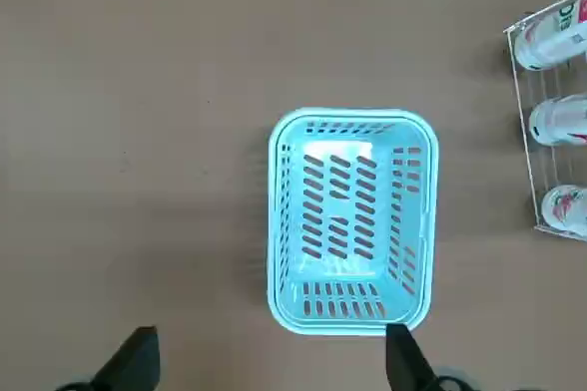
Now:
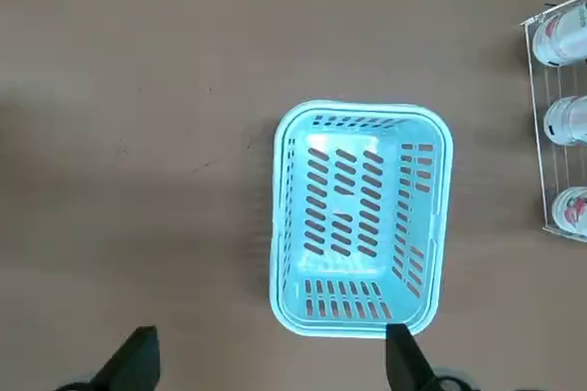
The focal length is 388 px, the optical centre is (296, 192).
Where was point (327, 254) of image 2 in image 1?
[325, 258]
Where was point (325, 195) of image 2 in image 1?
[322, 199]
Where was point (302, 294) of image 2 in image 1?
[301, 296]
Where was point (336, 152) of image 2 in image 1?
[331, 158]
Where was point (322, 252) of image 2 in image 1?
[320, 256]
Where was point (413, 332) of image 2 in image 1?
[410, 330]
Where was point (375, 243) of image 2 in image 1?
[371, 246]
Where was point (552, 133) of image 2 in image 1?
[537, 134]
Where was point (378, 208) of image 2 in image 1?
[373, 212]
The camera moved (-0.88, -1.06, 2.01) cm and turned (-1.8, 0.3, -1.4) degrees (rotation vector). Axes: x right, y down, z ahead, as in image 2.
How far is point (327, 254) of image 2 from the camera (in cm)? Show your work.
In image 1: (325, 258)
Lens distortion: small
Without the rotation = (325, 258) rotated by (1.8, -0.3, 1.4) degrees = (321, 246)
Shift in y = 246 − 254 = -8 px, too small to triangulate
Depth by eye ≈ 59.8 cm
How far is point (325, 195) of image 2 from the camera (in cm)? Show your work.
In image 1: (322, 199)
Lens distortion: small
Without the rotation = (322, 199) rotated by (1.8, -0.3, 1.4) degrees = (320, 187)
Shift in y = 187 − 195 = -8 px, too small to triangulate
Depth by eye ≈ 58.5 cm
